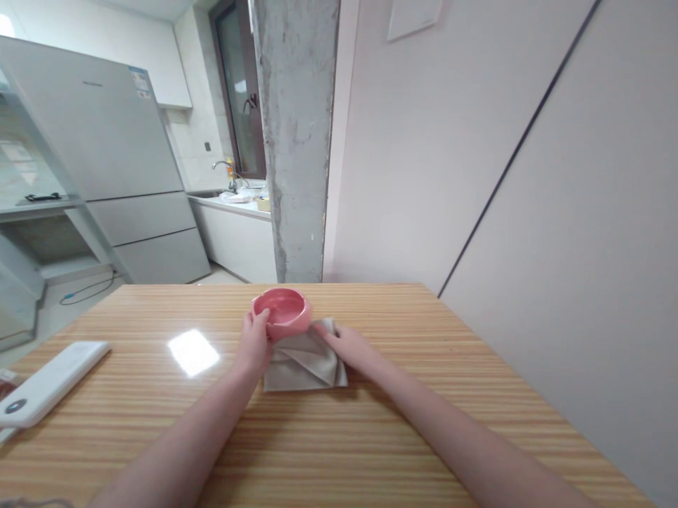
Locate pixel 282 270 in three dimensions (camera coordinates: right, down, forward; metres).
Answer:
(-0.269, 0.101, 0.993)

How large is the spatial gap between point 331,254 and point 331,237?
84mm

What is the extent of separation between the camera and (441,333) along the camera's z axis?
1.662 feet

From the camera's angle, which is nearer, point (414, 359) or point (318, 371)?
point (318, 371)

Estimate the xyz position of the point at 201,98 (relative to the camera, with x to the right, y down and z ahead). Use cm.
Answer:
(-109.4, -166.1, 152.3)

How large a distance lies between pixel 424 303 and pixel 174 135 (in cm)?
273.1

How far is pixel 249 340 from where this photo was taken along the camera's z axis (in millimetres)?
293

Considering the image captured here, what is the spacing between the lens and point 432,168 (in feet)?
1.97

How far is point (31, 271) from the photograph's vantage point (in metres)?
1.17

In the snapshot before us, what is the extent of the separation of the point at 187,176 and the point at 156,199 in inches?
45.29

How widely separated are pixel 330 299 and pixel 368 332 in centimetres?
13.2

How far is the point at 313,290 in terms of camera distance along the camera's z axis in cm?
57.8

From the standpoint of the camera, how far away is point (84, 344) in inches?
12.23

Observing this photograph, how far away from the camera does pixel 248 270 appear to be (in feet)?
4.77

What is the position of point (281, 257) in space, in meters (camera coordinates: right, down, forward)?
(-0.256, 0.022, 0.939)

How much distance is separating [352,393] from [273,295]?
0.751ft

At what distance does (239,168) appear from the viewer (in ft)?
6.02

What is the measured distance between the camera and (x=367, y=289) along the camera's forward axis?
620 mm

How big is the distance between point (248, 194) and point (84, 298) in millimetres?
1805

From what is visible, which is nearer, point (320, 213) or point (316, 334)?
point (316, 334)

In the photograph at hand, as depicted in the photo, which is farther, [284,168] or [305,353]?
[284,168]
